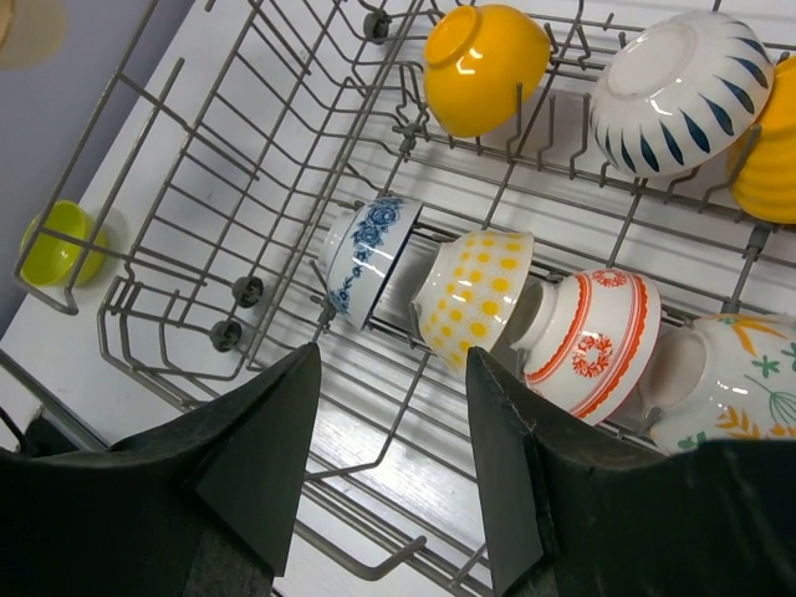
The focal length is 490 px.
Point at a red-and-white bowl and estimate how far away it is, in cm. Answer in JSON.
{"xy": [590, 330], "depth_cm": 28.7}
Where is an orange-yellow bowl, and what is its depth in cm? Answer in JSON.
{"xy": [485, 50], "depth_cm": 36.2}
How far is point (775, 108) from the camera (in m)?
0.29
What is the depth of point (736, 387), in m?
0.25
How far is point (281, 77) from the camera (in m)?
0.61
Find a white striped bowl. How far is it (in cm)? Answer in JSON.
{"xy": [677, 75], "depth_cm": 29.6}
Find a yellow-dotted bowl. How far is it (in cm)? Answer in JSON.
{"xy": [478, 291], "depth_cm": 31.8}
